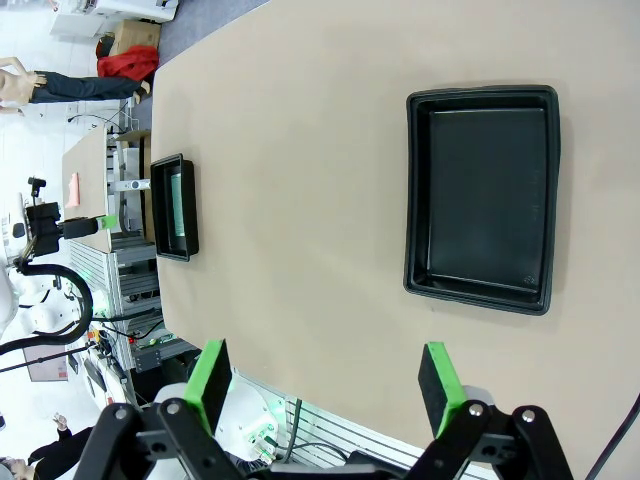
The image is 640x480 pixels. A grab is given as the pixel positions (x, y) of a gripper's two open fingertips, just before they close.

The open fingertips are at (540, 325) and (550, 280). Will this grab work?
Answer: No

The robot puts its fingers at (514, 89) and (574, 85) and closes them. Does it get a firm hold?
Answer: No

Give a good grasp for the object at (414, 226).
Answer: [[532, 199], [569, 202]]

